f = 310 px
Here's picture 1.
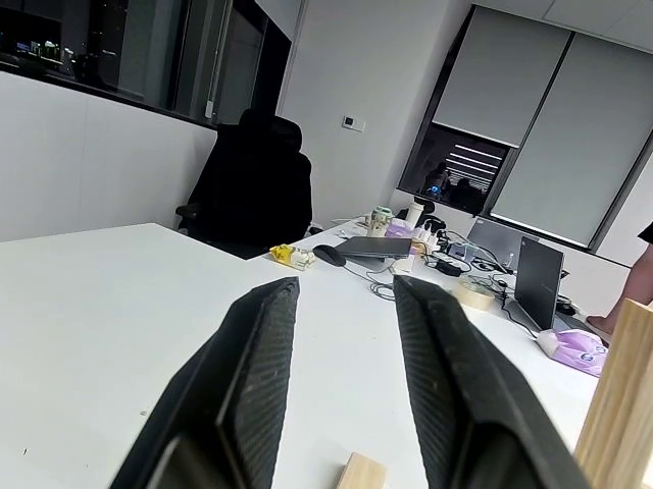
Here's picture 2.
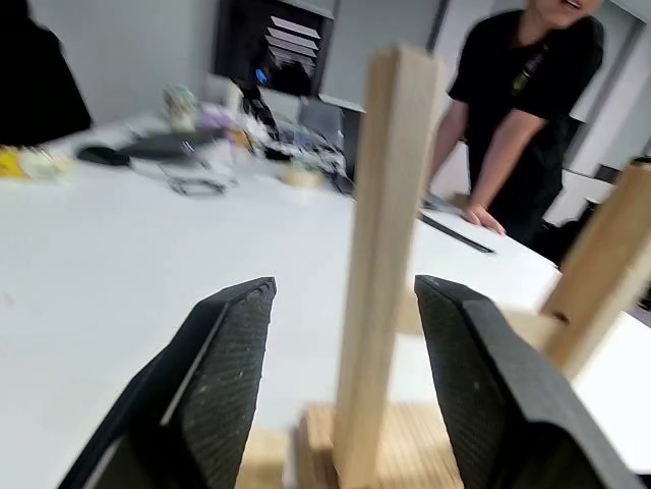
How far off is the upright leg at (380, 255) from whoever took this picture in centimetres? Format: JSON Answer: {"value_cm": 12.3}
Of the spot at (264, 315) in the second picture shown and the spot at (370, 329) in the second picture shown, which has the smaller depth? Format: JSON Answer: {"value": "spot at (264, 315) in the second picture shown"}
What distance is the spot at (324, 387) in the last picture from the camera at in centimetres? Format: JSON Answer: {"value_cm": 26.5}
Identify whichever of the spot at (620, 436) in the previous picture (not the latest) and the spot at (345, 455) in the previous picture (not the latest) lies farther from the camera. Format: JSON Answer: {"value": "spot at (345, 455) in the previous picture (not the latest)"}
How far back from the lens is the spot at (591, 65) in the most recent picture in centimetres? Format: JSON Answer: {"value_cm": 82.9}
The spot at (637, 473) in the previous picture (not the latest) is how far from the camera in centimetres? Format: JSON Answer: {"value_cm": 16.3}
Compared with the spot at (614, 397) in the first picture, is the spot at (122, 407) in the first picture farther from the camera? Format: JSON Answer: {"value": true}
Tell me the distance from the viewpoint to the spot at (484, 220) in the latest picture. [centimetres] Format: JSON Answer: {"value_cm": 94.2}
